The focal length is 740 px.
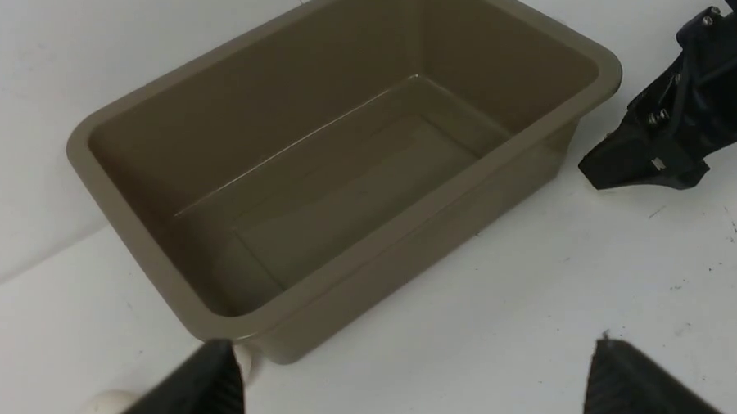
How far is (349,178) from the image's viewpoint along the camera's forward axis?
556 mm

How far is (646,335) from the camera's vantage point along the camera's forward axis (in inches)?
17.31

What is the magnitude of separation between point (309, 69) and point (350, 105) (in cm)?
5.6

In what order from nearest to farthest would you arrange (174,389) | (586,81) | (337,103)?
1. (174,389)
2. (586,81)
3. (337,103)

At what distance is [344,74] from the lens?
0.585 meters

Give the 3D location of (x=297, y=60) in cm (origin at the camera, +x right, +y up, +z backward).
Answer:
(-5.2, 10.9, -55.1)

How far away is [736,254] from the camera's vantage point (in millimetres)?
478

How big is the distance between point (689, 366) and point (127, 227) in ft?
1.080

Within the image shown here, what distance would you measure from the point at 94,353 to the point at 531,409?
11.25 inches

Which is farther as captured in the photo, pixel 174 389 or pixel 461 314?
pixel 461 314

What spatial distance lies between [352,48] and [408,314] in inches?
8.85

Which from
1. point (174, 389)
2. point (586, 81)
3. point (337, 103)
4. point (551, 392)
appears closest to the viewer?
point (174, 389)

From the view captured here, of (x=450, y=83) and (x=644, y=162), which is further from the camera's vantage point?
(x=450, y=83)

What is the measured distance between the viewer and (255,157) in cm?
56.9

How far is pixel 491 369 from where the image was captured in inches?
17.06

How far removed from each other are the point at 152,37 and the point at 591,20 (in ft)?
1.312

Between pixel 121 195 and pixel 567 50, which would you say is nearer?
pixel 121 195

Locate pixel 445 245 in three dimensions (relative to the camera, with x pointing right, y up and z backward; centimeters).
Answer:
(5.0, -2.5, -47.9)

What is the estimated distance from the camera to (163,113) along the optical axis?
1.651ft

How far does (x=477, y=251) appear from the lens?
49.7cm

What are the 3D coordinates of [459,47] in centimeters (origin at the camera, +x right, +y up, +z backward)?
(7.2, 12.6, -58.1)

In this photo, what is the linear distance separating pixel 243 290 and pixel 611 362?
1.325 ft

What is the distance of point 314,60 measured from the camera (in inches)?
22.06
